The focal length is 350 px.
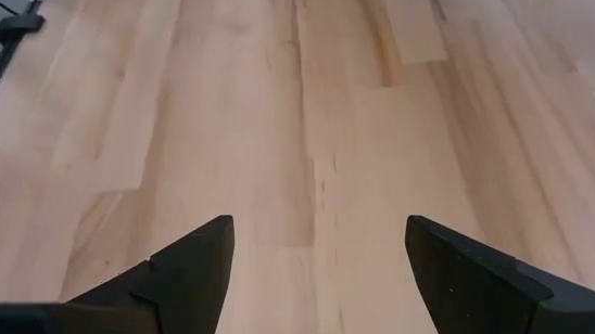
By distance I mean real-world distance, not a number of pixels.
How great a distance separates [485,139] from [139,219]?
27.6cm

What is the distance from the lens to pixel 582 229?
232 millimetres

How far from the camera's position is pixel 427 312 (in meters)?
0.216

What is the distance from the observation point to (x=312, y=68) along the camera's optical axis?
1.093ft

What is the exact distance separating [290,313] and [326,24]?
281mm

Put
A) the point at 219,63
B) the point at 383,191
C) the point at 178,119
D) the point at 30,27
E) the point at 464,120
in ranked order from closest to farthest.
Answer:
the point at 383,191
the point at 464,120
the point at 178,119
the point at 219,63
the point at 30,27

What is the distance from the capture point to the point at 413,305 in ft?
0.720

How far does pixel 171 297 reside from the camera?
63 millimetres

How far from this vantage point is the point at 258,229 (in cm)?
25.7

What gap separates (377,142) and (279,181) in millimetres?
84

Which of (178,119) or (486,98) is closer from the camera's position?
(486,98)

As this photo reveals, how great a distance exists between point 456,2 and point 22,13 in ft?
1.733

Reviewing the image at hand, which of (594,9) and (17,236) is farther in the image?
(594,9)

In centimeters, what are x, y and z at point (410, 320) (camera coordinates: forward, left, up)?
(21.5, -6.9, -9.4)

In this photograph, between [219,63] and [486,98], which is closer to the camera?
[486,98]

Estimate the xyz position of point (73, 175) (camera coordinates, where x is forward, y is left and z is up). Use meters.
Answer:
(0.301, 0.195, -0.007)

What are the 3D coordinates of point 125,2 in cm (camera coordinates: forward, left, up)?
(42.8, 21.3, 20.4)

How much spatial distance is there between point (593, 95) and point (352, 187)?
0.687 ft

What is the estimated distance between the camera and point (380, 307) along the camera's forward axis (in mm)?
221

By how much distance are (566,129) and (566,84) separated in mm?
49

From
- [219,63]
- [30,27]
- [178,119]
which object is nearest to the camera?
[178,119]

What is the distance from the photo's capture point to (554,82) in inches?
11.60

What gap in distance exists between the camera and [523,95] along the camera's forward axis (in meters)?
0.291
